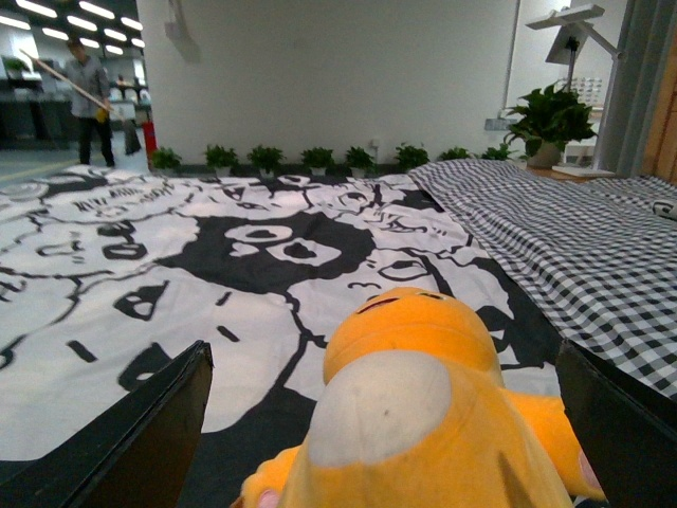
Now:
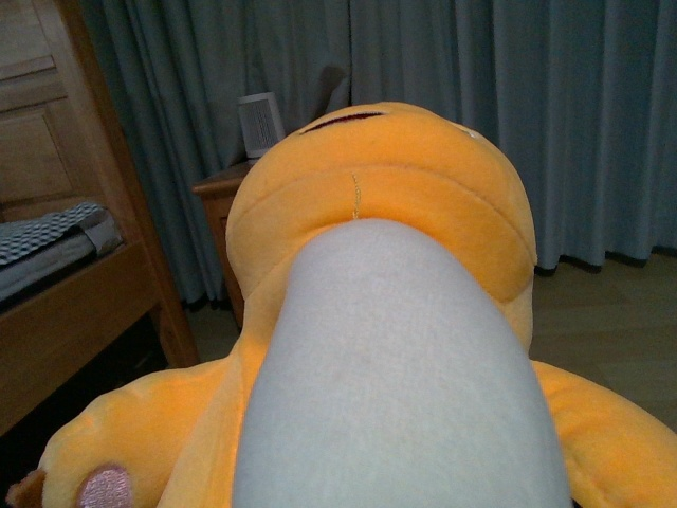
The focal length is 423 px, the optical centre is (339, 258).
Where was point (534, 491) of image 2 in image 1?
on the gripper
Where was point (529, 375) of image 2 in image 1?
on the gripper
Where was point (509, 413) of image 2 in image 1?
on the gripper
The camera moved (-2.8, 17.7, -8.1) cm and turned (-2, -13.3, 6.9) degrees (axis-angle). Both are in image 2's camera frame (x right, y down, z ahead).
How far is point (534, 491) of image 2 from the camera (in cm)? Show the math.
Match in image 1: it moves with the camera, so can't triangulate
Estimated depth ≈ 6.4 cm
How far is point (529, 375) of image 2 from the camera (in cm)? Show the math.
Match in image 1: it moves with the camera, so can't triangulate
Estimated depth ≈ 8.2 cm
